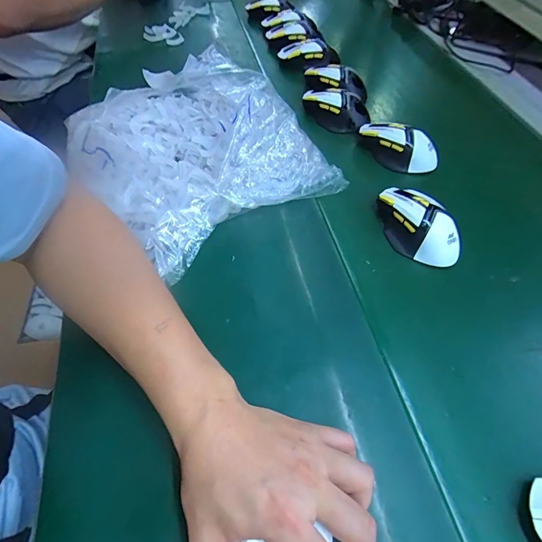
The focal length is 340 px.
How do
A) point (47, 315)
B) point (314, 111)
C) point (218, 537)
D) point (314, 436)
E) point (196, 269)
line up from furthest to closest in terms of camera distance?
point (47, 315) → point (314, 111) → point (196, 269) → point (314, 436) → point (218, 537)

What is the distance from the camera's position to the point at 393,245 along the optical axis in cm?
40.9

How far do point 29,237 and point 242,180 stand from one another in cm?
23.0

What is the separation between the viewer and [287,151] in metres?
0.454

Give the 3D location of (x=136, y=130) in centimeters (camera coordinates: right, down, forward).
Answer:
(-18.8, -19.6, 47.9)

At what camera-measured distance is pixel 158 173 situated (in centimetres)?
44.4

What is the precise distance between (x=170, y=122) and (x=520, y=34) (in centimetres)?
67.7

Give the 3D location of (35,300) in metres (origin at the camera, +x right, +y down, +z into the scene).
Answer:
(-0.528, 0.065, 0.770)

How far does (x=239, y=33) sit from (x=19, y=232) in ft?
2.451

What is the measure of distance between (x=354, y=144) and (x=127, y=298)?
409mm

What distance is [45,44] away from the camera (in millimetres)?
753

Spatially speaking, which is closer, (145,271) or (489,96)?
(145,271)

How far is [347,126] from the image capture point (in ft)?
1.751

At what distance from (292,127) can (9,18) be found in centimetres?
51.3

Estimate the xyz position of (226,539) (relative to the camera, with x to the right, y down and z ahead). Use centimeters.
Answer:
(-2.9, 17.3, 22.1)

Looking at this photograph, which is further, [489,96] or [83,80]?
[83,80]

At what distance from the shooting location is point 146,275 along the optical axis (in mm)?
297

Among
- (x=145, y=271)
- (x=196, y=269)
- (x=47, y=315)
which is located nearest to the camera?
(x=145, y=271)

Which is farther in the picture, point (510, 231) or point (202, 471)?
point (510, 231)

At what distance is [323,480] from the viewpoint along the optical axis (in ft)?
0.754

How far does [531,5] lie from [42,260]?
0.822 metres

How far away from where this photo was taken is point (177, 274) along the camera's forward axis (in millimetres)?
372

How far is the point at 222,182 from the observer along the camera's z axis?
1.338ft
